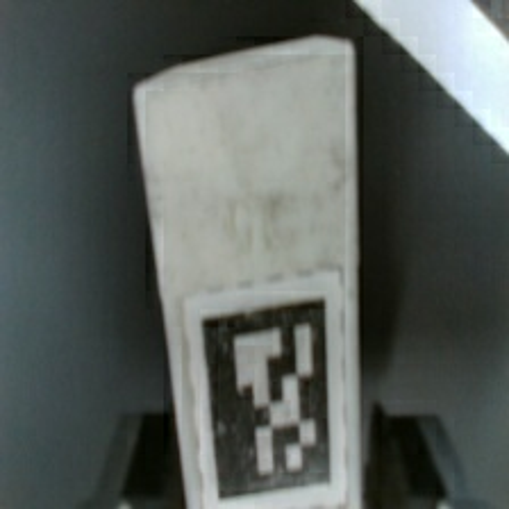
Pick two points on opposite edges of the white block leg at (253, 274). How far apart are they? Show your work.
Physical size ≈ 3.4 cm
Edges: (158, 276), (358, 273)
Apparent size = √((358 - 158)² + (276 - 273)²) = 200 px
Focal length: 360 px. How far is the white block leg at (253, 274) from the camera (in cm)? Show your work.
Depth = focal length × physical size / apparent size = 360 × 3.4 / 200 = 6.1 cm
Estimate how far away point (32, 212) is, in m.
0.087
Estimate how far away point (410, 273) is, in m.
0.090
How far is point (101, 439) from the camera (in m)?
0.098
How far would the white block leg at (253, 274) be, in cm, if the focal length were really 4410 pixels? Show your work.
Depth = focal length × physical size / apparent size = 4410 × 3.4 / 200 = 75.0 cm
